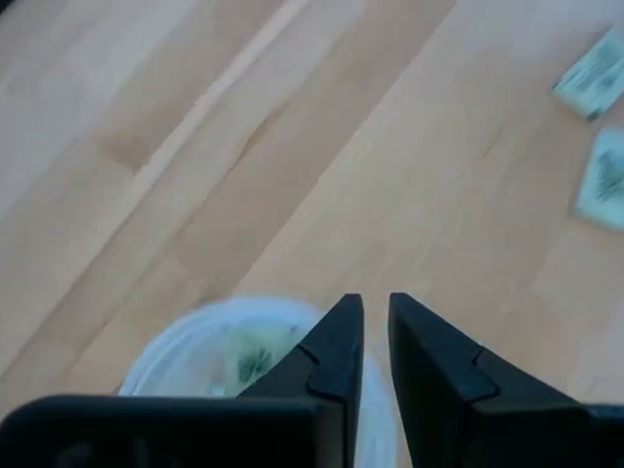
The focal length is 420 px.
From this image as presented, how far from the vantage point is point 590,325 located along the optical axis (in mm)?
244

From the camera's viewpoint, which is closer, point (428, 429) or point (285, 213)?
point (428, 429)

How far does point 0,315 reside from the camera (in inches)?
9.71

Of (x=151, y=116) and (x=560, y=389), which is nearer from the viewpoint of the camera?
(x=560, y=389)

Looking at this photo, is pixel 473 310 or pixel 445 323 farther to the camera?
pixel 473 310

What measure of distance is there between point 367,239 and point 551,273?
0.373 ft

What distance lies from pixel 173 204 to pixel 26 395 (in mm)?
135

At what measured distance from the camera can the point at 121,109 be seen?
0.892 ft

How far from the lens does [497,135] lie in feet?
0.878

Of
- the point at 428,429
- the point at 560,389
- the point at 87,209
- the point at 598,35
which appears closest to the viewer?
the point at 428,429

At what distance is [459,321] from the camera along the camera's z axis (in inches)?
9.64

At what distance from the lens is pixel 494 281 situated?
24.9cm

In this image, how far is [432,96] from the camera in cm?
27.3

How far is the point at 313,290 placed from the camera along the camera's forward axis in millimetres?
249

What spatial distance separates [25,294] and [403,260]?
0.224m

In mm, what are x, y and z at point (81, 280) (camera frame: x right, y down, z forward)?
(-136, 27, 251)

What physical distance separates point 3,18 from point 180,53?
121 millimetres

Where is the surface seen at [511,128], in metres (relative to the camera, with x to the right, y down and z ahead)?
(0.129, -0.069, 0.269)

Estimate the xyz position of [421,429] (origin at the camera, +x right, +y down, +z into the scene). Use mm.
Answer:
(20, 36, 76)

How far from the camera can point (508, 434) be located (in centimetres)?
4.5

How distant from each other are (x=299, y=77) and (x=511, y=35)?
14.7 centimetres

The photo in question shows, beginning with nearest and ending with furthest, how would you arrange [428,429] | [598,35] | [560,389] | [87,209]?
[428,429] → [560,389] → [87,209] → [598,35]

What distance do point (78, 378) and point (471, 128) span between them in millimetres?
281
